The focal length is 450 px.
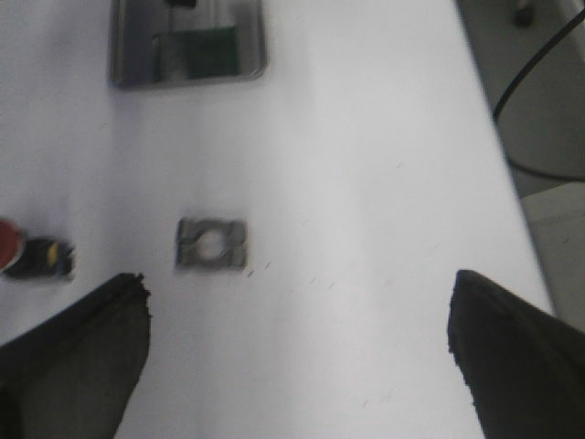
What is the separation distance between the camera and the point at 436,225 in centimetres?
34.2

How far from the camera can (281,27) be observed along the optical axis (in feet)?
1.38

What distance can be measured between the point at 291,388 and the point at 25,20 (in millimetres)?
428

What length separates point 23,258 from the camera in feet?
1.00

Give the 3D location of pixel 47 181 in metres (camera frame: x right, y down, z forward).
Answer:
(-0.208, -0.015, 0.383)

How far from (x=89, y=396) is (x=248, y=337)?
0.26 m

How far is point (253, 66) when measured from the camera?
0.40 metres

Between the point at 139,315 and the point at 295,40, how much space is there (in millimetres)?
363

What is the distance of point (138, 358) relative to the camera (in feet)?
0.31

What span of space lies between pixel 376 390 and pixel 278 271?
10.6 cm

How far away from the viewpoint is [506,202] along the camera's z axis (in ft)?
1.12

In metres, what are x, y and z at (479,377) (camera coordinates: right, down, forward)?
(0.039, 0.037, 0.094)

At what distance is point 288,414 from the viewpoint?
30.7 cm

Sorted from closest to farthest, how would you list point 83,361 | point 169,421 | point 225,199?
point 83,361 < point 169,421 < point 225,199

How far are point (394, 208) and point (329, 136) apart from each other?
0.08 meters

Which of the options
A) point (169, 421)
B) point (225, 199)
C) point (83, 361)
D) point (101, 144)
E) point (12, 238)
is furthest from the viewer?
point (101, 144)

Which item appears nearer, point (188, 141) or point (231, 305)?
point (231, 305)

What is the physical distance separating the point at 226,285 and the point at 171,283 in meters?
0.04

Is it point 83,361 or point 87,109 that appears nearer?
point 83,361

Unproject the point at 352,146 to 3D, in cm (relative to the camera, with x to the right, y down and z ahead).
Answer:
(4.9, -4.3, 37.1)

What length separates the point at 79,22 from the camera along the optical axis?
44.1 centimetres

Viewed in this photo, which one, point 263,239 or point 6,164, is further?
point 6,164

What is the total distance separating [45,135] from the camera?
39.9cm
